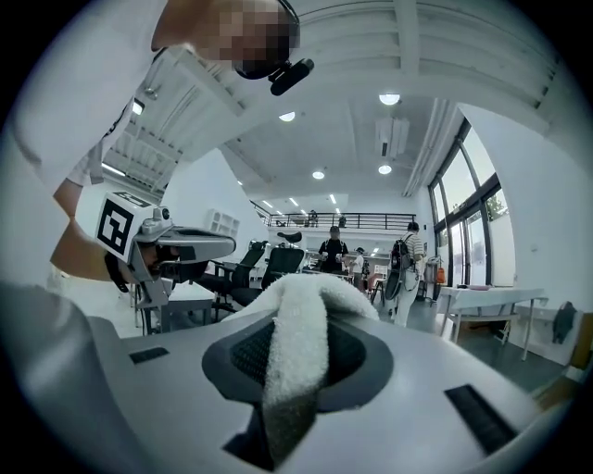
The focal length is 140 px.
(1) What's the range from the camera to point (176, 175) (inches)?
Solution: I'd estimate 86.5 in.
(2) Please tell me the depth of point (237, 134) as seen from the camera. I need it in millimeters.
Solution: Approximately 1648 mm.
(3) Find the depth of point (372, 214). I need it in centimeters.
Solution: Roughly 613.3 cm.
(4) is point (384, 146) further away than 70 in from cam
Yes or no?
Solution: yes
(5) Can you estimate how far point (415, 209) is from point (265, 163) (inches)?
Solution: My estimate is 302.8 in.
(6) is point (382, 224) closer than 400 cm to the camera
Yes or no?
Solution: no
